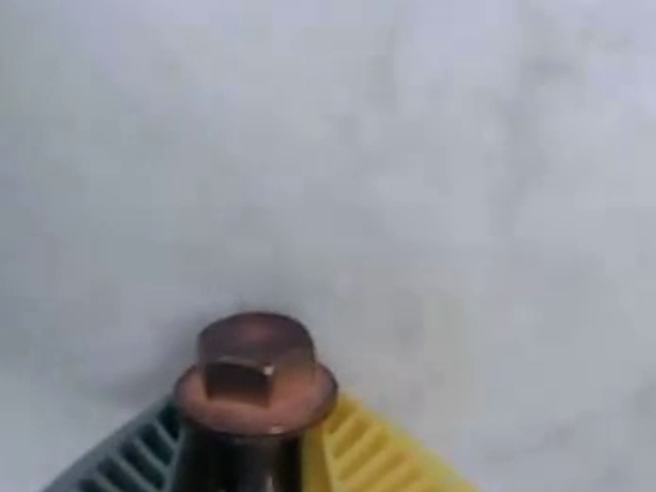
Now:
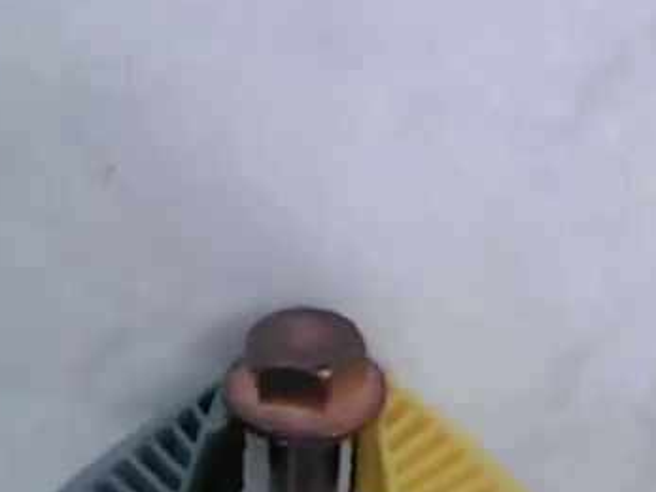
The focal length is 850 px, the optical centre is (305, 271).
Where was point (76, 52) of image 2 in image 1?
out of view
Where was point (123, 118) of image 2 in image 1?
out of view
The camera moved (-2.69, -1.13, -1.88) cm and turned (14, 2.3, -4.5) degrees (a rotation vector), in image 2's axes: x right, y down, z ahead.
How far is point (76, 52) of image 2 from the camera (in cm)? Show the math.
Same point in image 1: out of view, so can't triangulate
Depth ≈ 10.4 cm
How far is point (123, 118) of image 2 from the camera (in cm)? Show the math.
Same point in image 1: out of view, so can't triangulate
Depth ≈ 10.7 cm
